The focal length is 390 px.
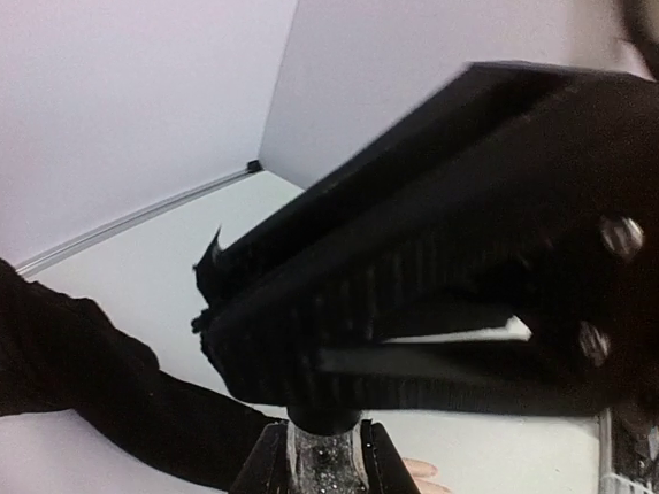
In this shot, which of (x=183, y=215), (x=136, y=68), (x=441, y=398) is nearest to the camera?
(x=441, y=398)

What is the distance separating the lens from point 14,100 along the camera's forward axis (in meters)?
0.303

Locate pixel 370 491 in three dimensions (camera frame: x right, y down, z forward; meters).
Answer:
(0.008, 0.050, 0.069)

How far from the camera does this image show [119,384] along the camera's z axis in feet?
0.861

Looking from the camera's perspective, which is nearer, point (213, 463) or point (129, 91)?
point (213, 463)

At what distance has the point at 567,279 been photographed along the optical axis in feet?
0.218

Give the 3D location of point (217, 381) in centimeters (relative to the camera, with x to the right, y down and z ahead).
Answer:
(-10.9, 13.3, 35.8)

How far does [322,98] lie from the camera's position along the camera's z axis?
678 millimetres

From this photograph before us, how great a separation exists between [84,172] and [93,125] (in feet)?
0.213

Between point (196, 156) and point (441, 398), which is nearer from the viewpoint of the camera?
point (441, 398)

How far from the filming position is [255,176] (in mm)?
721

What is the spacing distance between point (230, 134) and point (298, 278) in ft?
2.219

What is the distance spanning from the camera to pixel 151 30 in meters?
0.413

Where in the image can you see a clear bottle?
(323, 465)

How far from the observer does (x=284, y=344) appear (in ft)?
0.213

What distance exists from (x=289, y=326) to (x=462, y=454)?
1.272 ft

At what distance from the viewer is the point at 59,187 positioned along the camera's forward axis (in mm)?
413

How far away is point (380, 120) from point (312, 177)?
0.604 feet
